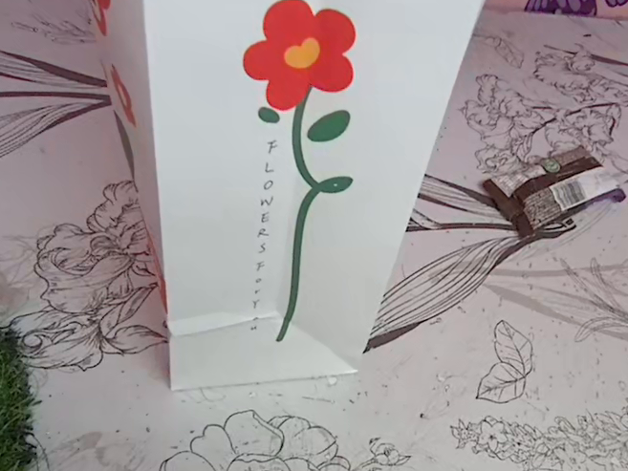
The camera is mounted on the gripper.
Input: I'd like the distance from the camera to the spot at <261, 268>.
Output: 309 mm
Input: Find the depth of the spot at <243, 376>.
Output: 372 mm
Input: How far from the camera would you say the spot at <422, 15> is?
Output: 228 mm
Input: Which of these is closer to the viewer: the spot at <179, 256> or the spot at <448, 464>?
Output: The spot at <179, 256>
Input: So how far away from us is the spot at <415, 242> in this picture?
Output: 470 mm
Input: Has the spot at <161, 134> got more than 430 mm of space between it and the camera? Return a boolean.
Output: False
